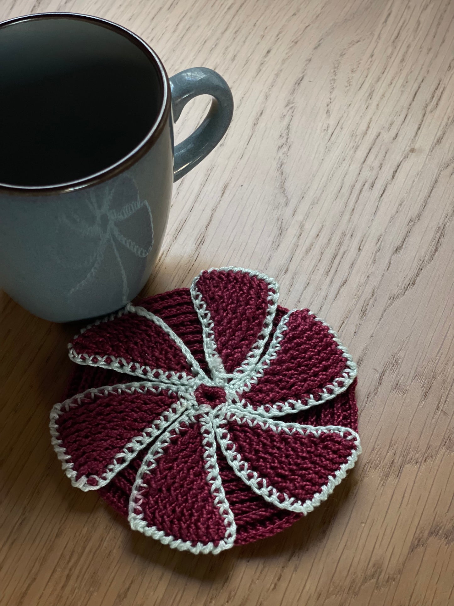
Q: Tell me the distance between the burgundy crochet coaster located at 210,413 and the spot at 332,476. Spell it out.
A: Five centimetres.
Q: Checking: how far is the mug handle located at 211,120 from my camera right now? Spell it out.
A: Thirty-four centimetres.
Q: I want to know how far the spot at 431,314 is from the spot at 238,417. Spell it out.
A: Nine centimetres.
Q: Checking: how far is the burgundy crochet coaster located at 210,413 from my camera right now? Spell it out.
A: Thirty-four centimetres.
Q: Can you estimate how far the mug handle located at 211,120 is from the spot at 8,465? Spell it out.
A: Fifteen centimetres.
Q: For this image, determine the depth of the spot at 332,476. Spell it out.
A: Thirty-three centimetres.
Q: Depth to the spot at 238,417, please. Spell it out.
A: Thirty-four centimetres.
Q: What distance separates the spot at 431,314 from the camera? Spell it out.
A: Thirty-seven centimetres.
